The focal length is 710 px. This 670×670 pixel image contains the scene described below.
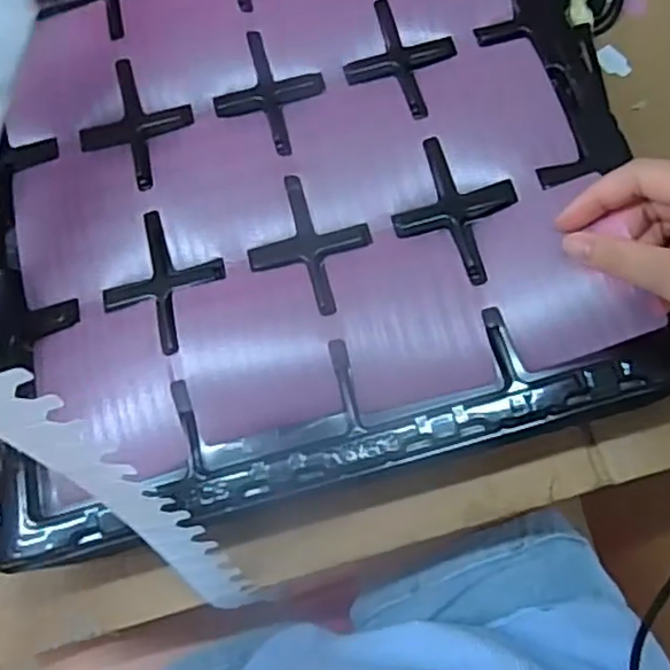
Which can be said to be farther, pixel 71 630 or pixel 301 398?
pixel 71 630

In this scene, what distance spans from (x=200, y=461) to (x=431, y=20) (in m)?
0.291

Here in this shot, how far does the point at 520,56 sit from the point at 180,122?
205 millimetres

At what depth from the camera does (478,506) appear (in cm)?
44.5

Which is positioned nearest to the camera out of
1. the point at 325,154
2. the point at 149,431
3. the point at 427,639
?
the point at 149,431

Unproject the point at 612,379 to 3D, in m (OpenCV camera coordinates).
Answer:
(0.138, 0.021, 0.357)

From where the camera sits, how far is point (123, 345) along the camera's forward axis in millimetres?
371

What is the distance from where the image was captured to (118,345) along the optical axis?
1.221ft

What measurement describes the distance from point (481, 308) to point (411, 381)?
0.177 ft

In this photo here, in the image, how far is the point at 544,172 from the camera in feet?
1.246

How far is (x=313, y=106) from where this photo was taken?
0.411 m

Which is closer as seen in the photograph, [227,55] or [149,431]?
[149,431]

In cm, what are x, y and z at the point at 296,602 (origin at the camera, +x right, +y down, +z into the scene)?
(-3.3, 22.9, 65.0)

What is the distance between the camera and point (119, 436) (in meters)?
0.359

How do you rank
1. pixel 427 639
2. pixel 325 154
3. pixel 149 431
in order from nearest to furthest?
pixel 149 431
pixel 325 154
pixel 427 639

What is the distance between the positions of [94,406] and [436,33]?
0.290 metres

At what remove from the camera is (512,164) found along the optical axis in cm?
38.5

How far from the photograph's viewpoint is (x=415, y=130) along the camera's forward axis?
400 mm

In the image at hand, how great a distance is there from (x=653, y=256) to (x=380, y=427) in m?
0.152

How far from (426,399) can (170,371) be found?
0.424 feet

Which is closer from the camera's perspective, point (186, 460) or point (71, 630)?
point (186, 460)

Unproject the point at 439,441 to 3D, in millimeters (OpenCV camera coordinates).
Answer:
(52, 51, 360)

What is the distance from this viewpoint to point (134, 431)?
0.359 metres
